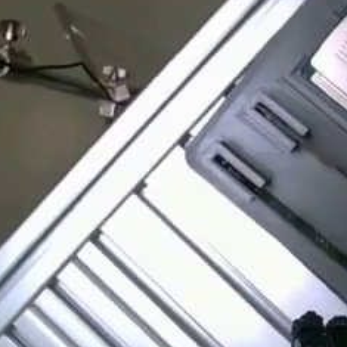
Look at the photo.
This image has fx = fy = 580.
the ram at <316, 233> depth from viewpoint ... 32 cm
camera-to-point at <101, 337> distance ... 36 cm
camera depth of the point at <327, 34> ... 32 cm
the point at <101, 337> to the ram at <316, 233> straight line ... 14 cm
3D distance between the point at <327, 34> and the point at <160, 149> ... 12 cm
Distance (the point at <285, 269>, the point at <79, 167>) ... 14 cm
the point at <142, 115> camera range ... 35 cm
